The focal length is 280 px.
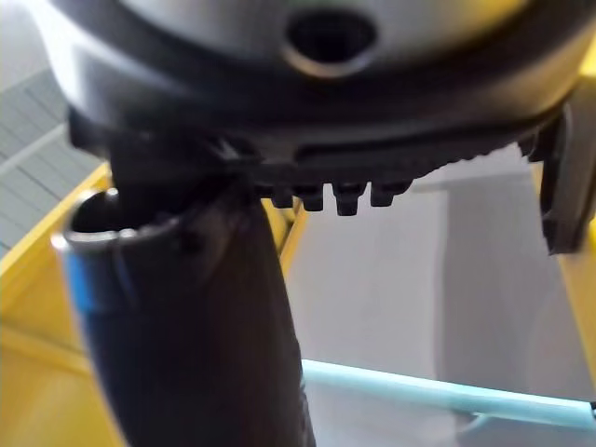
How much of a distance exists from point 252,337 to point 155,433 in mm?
28

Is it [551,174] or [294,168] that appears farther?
[551,174]

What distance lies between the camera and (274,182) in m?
0.072

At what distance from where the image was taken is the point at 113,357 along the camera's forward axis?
0.048 m

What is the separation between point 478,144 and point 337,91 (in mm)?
35

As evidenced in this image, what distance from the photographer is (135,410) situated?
53 mm

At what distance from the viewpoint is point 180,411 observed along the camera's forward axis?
2.16 inches

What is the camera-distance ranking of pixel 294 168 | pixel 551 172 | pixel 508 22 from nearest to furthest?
1. pixel 508 22
2. pixel 294 168
3. pixel 551 172

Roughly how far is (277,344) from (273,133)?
4.7cm

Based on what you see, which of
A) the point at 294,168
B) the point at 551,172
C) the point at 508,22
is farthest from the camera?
the point at 551,172

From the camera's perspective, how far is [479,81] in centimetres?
5.1

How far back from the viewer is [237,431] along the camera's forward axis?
0.064 meters

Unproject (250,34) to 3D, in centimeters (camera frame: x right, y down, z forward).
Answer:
(-1.0, -3.6, 5.2)

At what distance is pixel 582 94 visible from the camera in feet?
0.311

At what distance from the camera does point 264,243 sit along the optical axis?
0.203 ft

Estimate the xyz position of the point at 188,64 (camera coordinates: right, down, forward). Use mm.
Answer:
(-23, -32, 56)

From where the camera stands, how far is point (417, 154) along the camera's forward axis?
0.061 m

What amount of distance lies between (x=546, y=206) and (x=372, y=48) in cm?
11.1

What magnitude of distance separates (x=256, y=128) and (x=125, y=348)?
47 mm

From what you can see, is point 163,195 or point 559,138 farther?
point 559,138

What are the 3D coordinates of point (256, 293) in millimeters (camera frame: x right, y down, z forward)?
(-10, 14, 58)

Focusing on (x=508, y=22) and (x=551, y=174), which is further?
(x=551, y=174)
